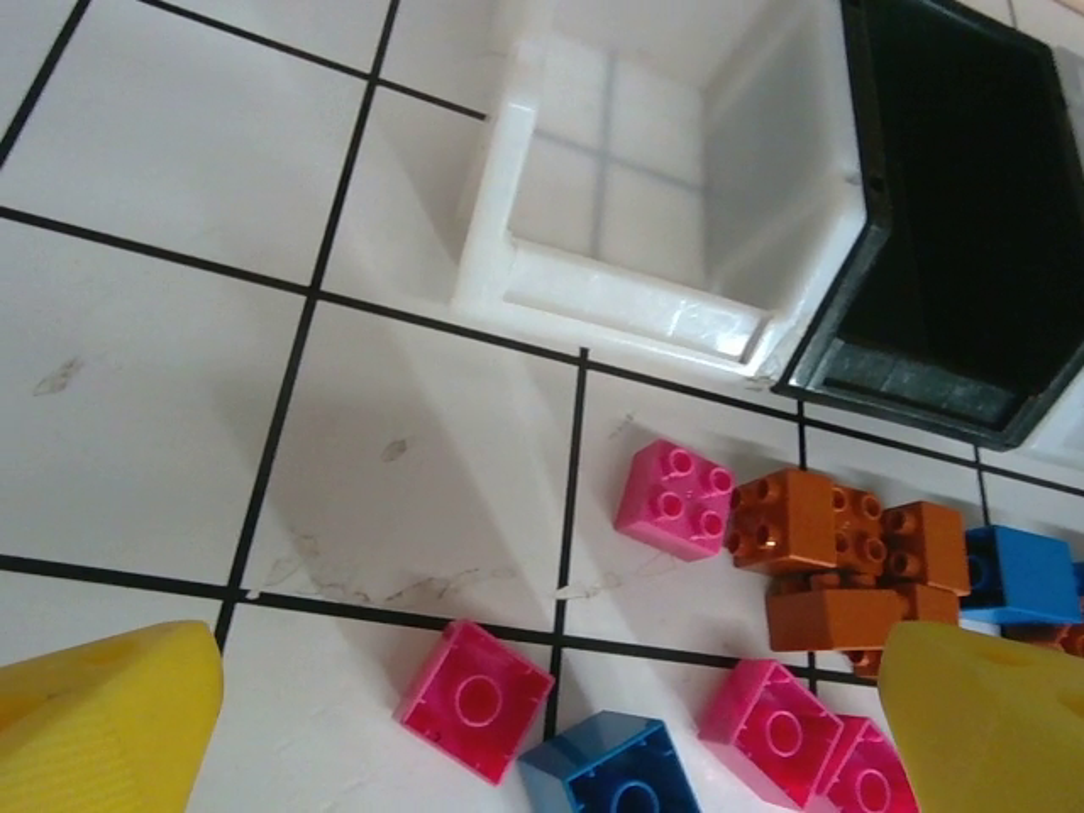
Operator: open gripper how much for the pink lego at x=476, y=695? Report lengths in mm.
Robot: Roughly 33 mm.
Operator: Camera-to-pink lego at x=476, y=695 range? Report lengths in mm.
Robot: About 183 mm.
